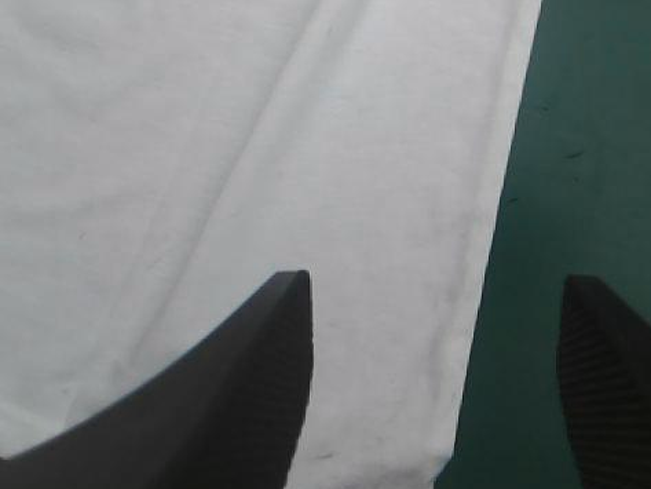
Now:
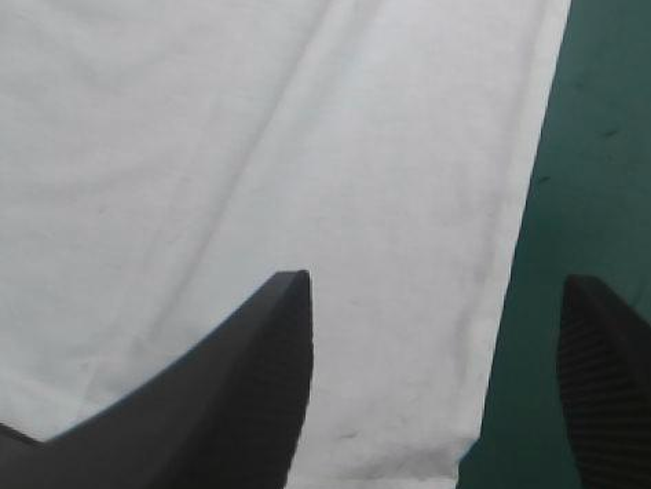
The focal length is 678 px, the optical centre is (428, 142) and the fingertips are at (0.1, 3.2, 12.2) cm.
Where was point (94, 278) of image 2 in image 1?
[74, 303]
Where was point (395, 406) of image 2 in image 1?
[371, 426]
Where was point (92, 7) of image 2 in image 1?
[73, 37]
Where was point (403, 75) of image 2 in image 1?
[376, 100]
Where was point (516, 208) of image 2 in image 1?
[487, 230]
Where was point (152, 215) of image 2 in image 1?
[131, 240]
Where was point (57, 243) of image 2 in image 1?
[37, 269]
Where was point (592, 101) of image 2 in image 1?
[558, 123]
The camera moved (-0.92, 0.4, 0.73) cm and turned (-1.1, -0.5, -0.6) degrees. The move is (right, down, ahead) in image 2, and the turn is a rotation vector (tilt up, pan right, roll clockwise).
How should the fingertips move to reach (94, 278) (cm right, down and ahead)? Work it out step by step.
In image 1: (74, 303)
Lens distortion: small
Corrected for the turn = (74, 303) rotated by (1.1, 0.5, 0.6) degrees = (81, 285)
Shift in x = 81 - 94 = -13 px
Pixels from centre = 81 - 428 = -347 px
Depth = (focal length * move right - pixels from centre * move ahead) / shift = (678 * (-0.92) - (-347) * 0.73) / (-13) = (-623.76 - (-253.31)) / (-13) = -370.45 / (-13) = 28.5 cm
Right of the camera = (x - centre x) * depth / focal length = (94 - 428) * 28.5 / 678 = -14.0 cm
Down from the camera = (y - centre y) * depth / focal length = (278 - 142) * 28.5 / 678 = 5.7 cm
Offset = (right, down, depth) - fingertips = (-14.0, 5.7, 28.5) - (0.1, 3.2, 12.2) = (-14.1, 2.5, 16.3) cm
Between the fingers? no
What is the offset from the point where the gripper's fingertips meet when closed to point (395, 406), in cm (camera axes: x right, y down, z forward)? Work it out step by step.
In image 1: (371, 426)
Lens distortion: small
Corrected for the turn = (371, 426) rotated by (1.1, 0.5, 0.6) degrees = (374, 410)
Shift in x = 374 - 395 = -21 px
Pixels from centre = 374 - 428 = -54 px
Depth = (focal length * move right - pixels from centre * move ahead) / shift = (678 * (-0.92) - (-54) * 0.73) / (-21) = (-623.76 - (-39.42)) / (-21) = -584.34 / (-21) = 27.8 cm
Right of the camera = (x - centre x) * depth / focal length = (395 - 428) * 27.8 / 678 = -1.4 cm
Down from the camera = (y - centre y) * depth / focal length = (406 - 142) * 27.8 / 678 = 10.8 cm
Offset = (right, down, depth) - fingertips = (-1.4, 10.8, 27.8) - (0.1, 3.2, 12.2) = (-1.5, 7.6, 15.6) cm
Between the fingers? no
